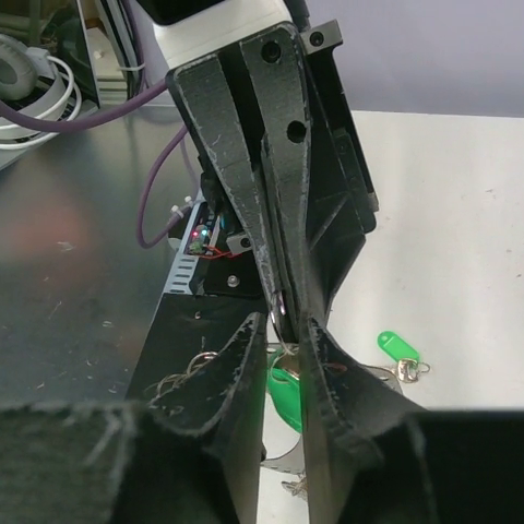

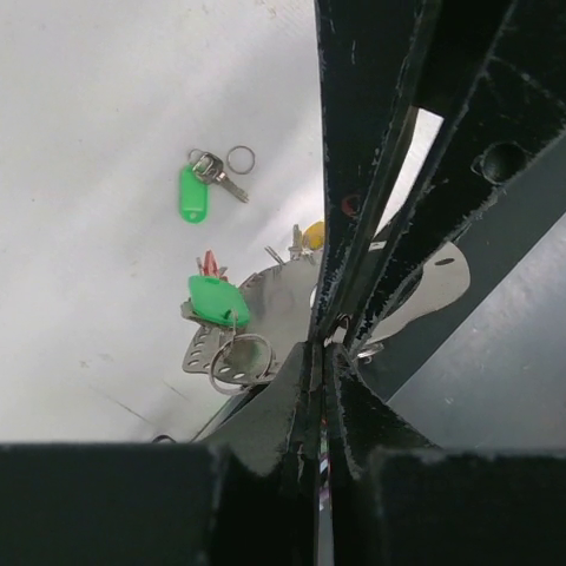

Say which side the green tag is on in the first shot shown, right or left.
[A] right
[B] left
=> A
